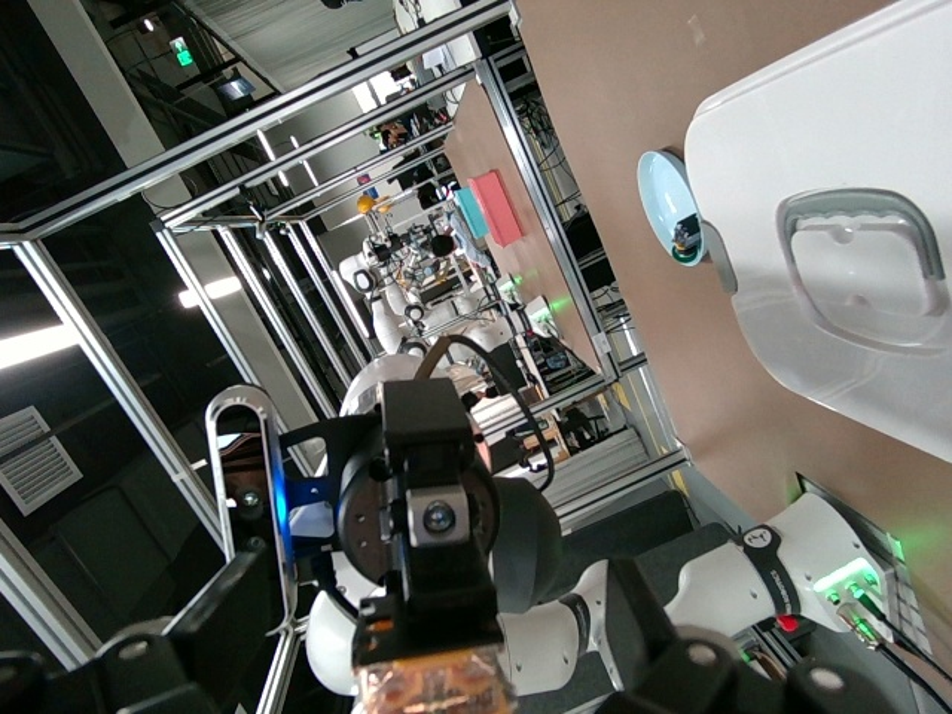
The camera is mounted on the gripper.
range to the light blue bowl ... 87.9 cm
